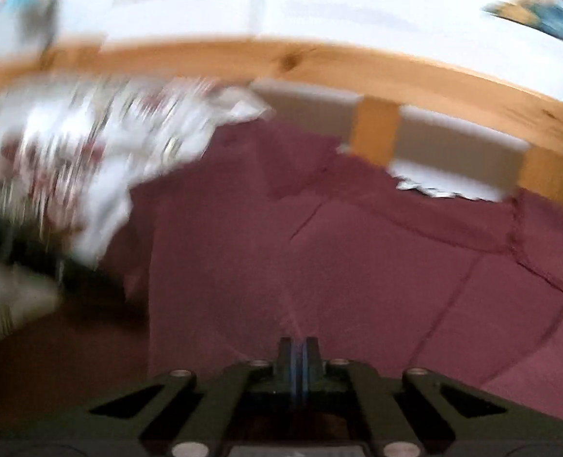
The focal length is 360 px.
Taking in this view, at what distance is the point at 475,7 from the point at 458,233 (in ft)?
0.98

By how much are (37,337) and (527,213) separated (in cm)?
38.2

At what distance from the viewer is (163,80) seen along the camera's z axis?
39.0 centimetres

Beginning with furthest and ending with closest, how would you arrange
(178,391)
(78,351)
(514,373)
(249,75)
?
1. (249,75)
2. (78,351)
3. (514,373)
4. (178,391)

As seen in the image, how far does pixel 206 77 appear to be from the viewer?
413mm

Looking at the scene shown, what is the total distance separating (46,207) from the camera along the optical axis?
0.900ft

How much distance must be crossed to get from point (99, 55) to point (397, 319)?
1.865ft

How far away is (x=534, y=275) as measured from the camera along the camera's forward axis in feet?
0.66

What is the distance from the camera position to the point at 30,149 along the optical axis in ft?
0.95

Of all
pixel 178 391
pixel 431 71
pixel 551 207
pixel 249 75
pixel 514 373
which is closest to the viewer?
pixel 178 391

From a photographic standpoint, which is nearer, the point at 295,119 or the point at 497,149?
the point at 497,149

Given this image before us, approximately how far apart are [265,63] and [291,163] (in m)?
0.15

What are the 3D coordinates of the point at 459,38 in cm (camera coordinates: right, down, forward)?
(20.7, -23.3, 34.7)

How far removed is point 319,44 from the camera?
0.36m

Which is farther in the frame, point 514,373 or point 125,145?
point 125,145

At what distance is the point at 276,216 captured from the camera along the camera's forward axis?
26.0 cm

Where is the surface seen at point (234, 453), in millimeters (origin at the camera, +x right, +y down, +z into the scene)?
(-8, 38, 52)

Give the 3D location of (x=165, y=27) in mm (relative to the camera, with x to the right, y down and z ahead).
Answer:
(-188, -327, 495)

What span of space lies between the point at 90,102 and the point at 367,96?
304 millimetres

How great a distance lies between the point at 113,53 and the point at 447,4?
470 mm

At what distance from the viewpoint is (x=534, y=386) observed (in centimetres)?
13.0

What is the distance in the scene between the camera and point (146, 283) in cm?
21.0

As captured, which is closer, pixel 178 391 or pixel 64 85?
pixel 178 391
